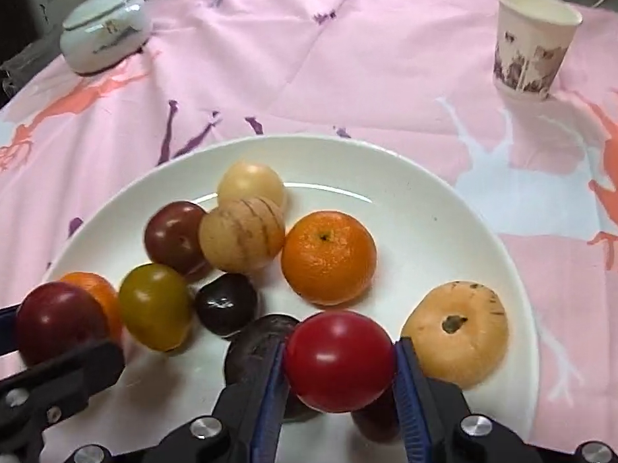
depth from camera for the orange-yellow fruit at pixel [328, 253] 18.0 cm
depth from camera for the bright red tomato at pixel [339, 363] 10.5 cm
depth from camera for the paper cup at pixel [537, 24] 24.1 cm
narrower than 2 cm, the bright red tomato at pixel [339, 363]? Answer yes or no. No
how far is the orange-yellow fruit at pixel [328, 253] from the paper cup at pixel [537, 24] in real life 23.3 cm
